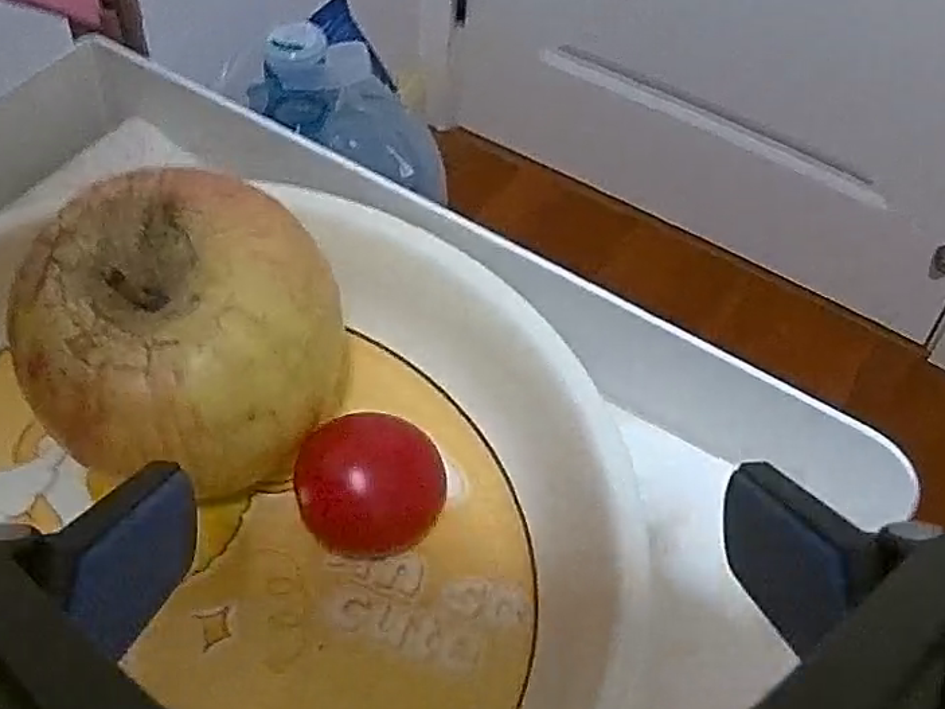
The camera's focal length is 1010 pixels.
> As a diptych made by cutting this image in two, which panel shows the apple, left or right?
left
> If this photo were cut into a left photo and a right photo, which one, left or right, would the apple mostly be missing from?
right
